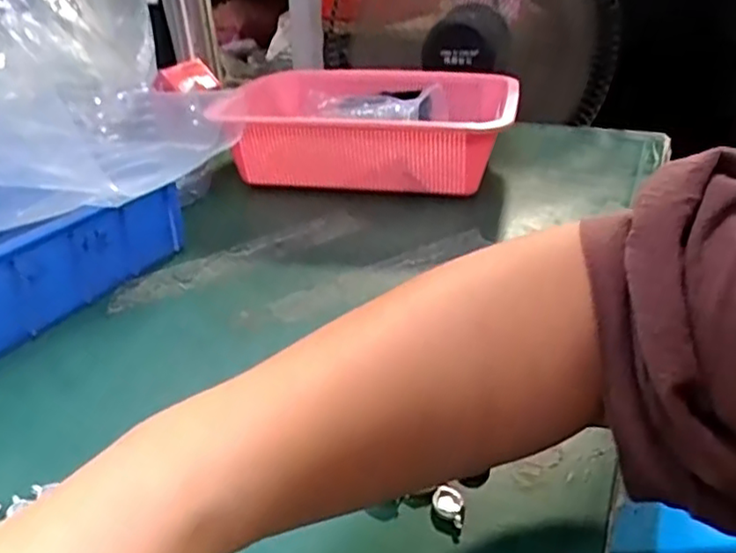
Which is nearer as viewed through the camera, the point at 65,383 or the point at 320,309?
the point at 65,383

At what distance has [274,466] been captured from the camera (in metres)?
0.184

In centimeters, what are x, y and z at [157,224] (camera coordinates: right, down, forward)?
(-16.5, -4.0, 52.0)

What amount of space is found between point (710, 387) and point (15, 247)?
1.265 feet

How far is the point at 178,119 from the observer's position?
2.057 ft

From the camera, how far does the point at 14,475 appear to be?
331mm

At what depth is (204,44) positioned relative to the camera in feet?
2.491

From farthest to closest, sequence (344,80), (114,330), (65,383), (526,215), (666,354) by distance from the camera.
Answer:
(344,80) > (526,215) > (114,330) > (65,383) > (666,354)

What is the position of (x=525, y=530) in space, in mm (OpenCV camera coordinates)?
(70, 114, 296)

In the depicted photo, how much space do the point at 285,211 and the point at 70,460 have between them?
338 millimetres

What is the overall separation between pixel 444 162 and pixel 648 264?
15.24 inches

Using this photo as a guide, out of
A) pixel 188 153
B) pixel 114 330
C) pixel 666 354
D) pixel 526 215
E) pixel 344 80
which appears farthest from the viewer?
pixel 344 80

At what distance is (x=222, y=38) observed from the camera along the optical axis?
1.840m

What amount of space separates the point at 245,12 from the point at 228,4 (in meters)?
0.047

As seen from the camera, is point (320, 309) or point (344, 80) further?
point (344, 80)

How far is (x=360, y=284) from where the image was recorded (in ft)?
1.607

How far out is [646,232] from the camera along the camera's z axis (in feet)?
0.770

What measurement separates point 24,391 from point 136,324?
0.283ft

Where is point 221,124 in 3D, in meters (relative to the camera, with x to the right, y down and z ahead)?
(-0.137, -0.142, 0.620)

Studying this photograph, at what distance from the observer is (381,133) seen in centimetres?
59.3

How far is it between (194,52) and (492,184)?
375 millimetres

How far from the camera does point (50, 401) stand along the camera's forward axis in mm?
385

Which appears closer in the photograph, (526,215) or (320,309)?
(320,309)
